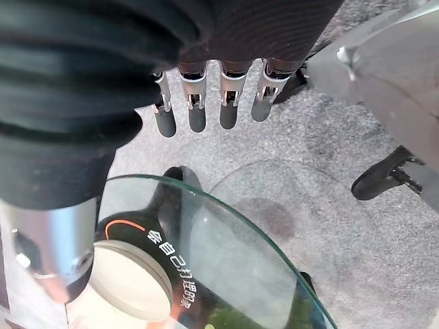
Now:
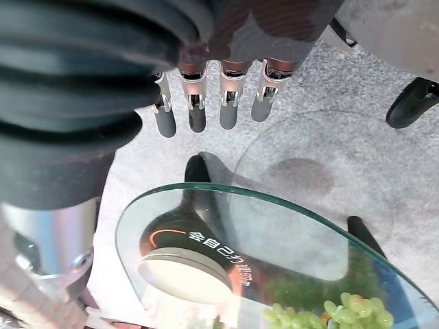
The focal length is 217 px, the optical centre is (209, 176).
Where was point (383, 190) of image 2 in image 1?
[335, 253]
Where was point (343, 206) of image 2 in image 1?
[297, 259]
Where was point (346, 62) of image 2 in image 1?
[329, 128]
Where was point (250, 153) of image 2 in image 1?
[228, 181]
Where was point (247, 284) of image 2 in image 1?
[188, 306]
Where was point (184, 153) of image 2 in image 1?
[166, 161]
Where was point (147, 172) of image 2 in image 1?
[121, 170]
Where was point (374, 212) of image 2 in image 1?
[323, 274]
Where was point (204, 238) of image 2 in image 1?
[161, 240]
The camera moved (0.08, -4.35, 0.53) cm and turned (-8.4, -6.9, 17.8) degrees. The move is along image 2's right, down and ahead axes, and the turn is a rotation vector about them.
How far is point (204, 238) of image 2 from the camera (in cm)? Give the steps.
Match in image 1: (161, 240)
Lens distortion: small
Without the rotation = (161, 240) rotated by (8.4, 6.9, -17.8) degrees = (205, 213)
Parallax in y = 213 - 238 = -25 px
Pixels from centre = 213 - 176 = 37 px
Depth = (focal length × move down - pixels from centre × move ahead) / parallax = (217 × (-4.35) - 37 × 0.53) / (-25) = (-943.95 - 19.61) / (-25) = -963.56 / (-25) = 38.5 cm
